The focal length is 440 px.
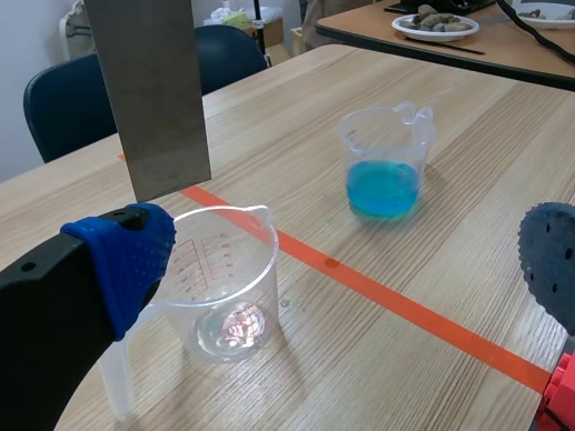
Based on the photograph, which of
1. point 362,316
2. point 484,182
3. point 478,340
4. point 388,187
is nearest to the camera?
point 478,340

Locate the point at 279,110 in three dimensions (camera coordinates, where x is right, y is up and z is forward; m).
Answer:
(-0.011, 0.160, 0.664)

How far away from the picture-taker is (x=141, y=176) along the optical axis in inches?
10.12

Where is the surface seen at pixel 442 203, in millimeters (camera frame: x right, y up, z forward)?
(163, 12, 451)

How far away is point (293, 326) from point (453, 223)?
0.639 feet

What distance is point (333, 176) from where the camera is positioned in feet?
1.675

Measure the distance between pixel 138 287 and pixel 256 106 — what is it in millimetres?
611

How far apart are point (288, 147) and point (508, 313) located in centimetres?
33.8

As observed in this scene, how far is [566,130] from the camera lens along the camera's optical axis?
0.552 m

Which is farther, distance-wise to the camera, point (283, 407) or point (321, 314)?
point (321, 314)

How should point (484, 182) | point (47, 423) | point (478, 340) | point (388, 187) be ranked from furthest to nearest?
point (484, 182), point (388, 187), point (478, 340), point (47, 423)

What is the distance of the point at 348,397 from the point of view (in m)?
0.295

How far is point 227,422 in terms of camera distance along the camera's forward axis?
0.290m

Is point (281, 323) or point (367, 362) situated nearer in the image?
point (367, 362)

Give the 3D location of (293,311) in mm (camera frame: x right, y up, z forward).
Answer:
(5, -78, 357)

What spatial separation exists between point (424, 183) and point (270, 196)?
173 millimetres

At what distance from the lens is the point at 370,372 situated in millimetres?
307

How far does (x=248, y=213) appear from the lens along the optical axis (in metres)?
0.324

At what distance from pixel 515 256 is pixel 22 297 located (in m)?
0.398

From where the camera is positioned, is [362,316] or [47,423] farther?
[362,316]

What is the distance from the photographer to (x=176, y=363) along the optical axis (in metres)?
0.329

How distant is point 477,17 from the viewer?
3.198ft

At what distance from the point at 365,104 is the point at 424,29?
35.5 centimetres
